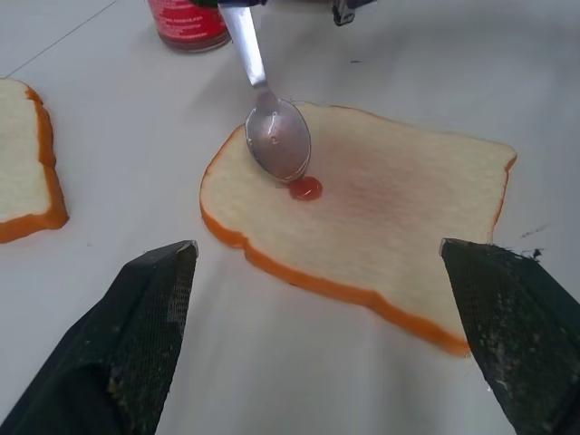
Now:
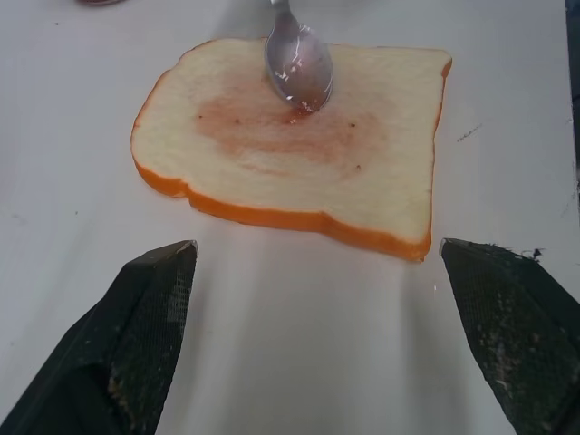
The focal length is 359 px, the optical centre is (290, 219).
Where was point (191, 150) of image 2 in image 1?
[255, 206]
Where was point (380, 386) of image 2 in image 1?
out of view
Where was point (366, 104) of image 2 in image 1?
[427, 188]
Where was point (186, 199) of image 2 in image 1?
[241, 251]
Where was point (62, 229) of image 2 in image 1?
[124, 259]
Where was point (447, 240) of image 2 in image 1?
on the gripper
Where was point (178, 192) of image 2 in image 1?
[236, 243]
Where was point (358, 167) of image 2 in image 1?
[413, 250]
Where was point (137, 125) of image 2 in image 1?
[208, 173]
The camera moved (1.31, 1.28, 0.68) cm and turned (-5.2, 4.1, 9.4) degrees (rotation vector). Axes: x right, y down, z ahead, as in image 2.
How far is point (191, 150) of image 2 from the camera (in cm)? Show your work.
Match in image 1: (255, 206)
Lens distortion: small
With the camera's turn undone = (255, 206) rotated by (5.2, -4.1, -9.4) degrees = (224, 181)
Shift in x = 224 - 191 = 33 px
Pixels from centre = 224 - 290 = -66 px
Depth = (focal length × move right - pixels from centre × move ahead) / shift = (359 × 1.31 - (-66) × 0.68) / 33 = (470.29 - (-44.88)) / 33 = 515.17 / 33 = 15.6 cm
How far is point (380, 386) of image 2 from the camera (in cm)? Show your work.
Match in image 1: out of view, so can't triangulate
Depth ≈ 11.4 cm
